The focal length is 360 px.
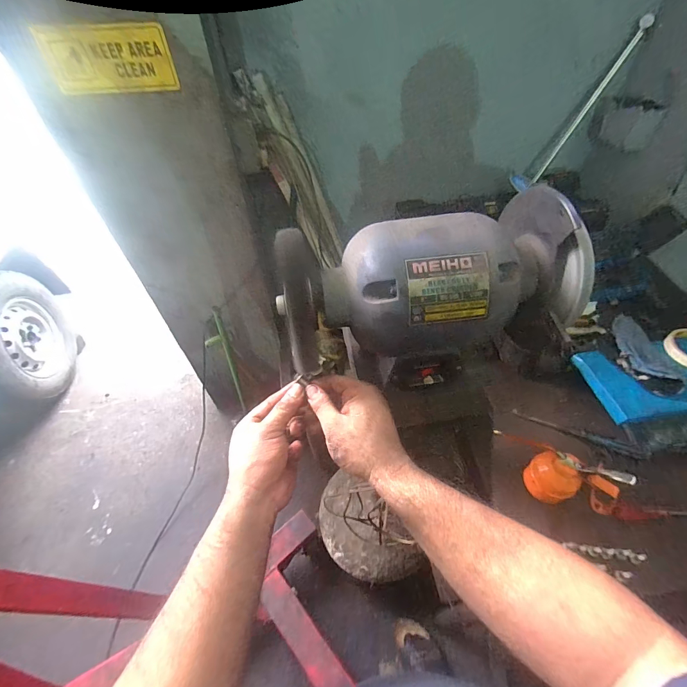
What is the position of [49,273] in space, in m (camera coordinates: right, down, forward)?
(-1.765, -0.418, 2.134)

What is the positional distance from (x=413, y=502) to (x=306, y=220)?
1.009m

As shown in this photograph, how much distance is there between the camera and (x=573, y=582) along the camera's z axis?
263 mm

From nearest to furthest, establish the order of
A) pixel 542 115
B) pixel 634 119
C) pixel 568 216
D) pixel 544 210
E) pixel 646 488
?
pixel 568 216, pixel 544 210, pixel 646 488, pixel 634 119, pixel 542 115

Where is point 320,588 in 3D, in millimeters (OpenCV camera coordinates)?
(-83, 863, 1254)

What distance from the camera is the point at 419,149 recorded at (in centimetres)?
109.9

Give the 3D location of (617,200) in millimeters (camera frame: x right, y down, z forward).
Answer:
(769, -403, 1000)

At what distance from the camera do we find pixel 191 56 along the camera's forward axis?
704mm

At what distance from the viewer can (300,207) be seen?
43.78 inches

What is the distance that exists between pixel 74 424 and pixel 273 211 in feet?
5.588

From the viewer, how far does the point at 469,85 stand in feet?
3.311

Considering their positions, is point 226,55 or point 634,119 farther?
point 634,119

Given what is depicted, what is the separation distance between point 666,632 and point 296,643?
107.1 centimetres

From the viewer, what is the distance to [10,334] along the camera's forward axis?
1799 mm

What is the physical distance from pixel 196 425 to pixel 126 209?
1.178m

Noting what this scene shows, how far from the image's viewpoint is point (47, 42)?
0.670 m

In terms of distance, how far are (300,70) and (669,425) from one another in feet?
3.776

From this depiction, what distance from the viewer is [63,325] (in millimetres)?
2202

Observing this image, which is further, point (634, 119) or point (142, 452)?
point (142, 452)

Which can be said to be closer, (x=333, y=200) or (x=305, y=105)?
(x=305, y=105)

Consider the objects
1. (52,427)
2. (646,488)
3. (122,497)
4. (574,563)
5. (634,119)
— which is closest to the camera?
(574,563)

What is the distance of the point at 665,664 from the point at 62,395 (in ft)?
8.663

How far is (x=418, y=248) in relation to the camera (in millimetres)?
323
